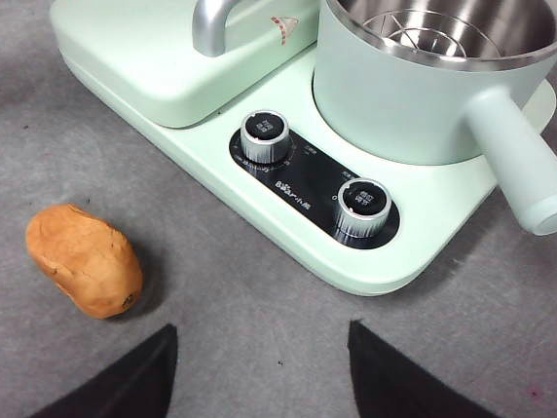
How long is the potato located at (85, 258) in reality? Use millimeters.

89 millimeters

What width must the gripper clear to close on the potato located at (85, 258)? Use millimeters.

52 millimeters

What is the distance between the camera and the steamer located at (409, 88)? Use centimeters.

25.5 centimeters

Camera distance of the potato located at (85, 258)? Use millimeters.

277 millimeters

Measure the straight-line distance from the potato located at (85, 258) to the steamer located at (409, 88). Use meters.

0.221 meters

